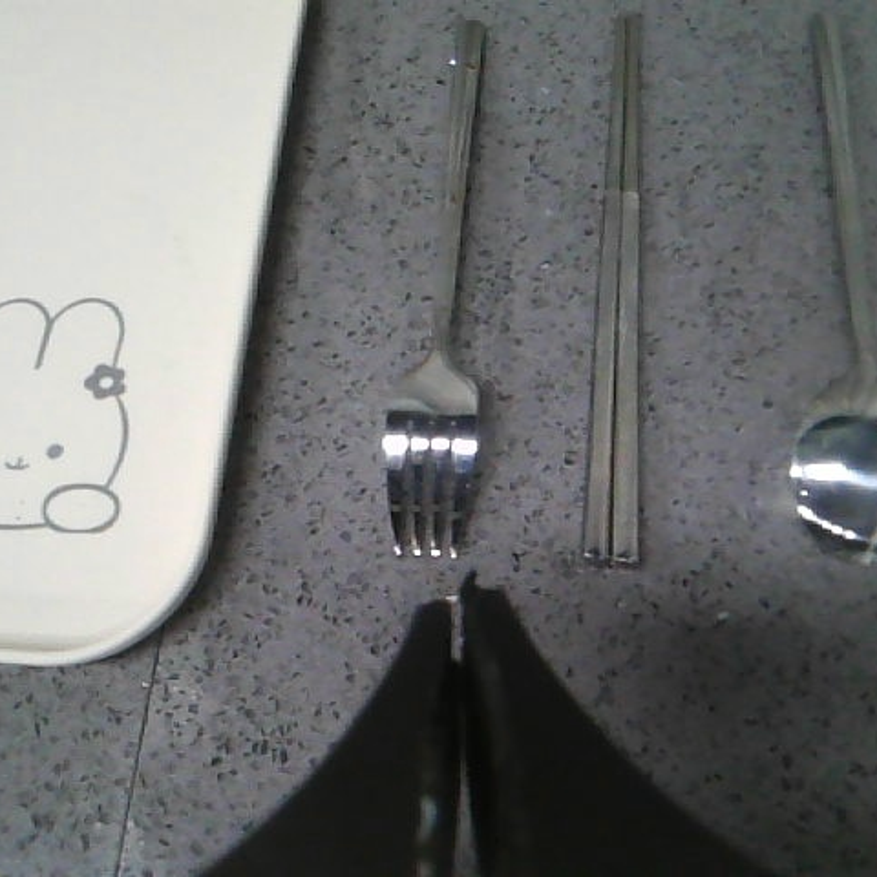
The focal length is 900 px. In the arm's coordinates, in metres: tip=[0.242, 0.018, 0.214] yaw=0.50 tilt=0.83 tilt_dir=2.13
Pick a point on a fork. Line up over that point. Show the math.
Fork: at (437, 364)
Where the gripper would land: (497, 759)
Offset right in the image: about -0.011 m
Offset up in the image: about 0.096 m
Image right, in the arm's axes = (cos(yaw), sin(yaw)) = (cos(0.50), sin(0.50)) = (0.878, 0.479)
Image up, in the arm's axes = (-sin(yaw), cos(yaw)) = (-0.479, 0.878)
Move = offset right * image right + offset up * image up = -0.011 * (0.878, 0.479) + 0.096 * (-0.479, 0.878) = (-0.056, 0.079) m
New position = tip + move = (0.242, 0.018) + (-0.056, 0.079) = (0.186, 0.097) m
Distance to move = sqrt((-0.056)^2 + 0.079^2) = 0.097 m
Already lined up (within 0.02 m)? 0.097 >= 0.02, so no
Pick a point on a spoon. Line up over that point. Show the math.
Spoon: at (861, 402)
Where the gripper would land: (497, 759)
Offset right in the image: about 0.099 m
Offset up in the image: about 0.087 m
Image right, in the arm's axes = (cos(yaw), sin(yaw)) = (cos(0.50), sin(0.50)) = (0.878, 0.479)
Image up, in the arm's axes = (-sin(yaw), cos(yaw)) = (-0.479, 0.878)
Move = offset right * image right + offset up * image up = 0.099 * (0.878, 0.479) + 0.087 * (-0.479, 0.878) = (0.045, 0.124) m
New position = tip + move = (0.242, 0.018) + (0.045, 0.124) = (0.287, 0.142) m
Distance to move = sqrt(0.045^2 + 0.124^2) = 0.132 m
Already lined up (within 0.02 m)? 0.132 >= 0.02, so no
